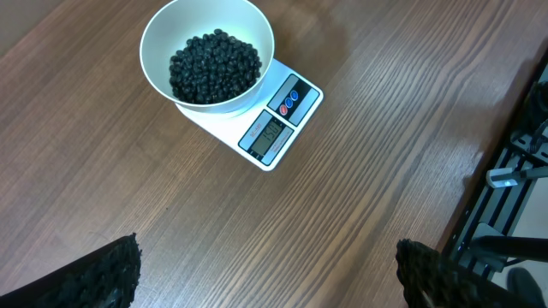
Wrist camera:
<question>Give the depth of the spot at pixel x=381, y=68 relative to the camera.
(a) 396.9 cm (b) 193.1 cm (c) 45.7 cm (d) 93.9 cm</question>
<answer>(c) 45.7 cm</answer>
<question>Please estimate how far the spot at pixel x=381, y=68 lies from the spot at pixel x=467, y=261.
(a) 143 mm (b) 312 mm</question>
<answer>(b) 312 mm</answer>
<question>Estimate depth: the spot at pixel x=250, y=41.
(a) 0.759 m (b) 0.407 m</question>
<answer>(b) 0.407 m</answer>
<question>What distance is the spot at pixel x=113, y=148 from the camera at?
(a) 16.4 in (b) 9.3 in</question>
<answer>(a) 16.4 in</answer>
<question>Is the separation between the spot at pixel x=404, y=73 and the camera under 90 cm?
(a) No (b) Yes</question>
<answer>(b) Yes</answer>
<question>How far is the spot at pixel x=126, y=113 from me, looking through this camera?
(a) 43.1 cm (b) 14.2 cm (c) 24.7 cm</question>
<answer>(a) 43.1 cm</answer>
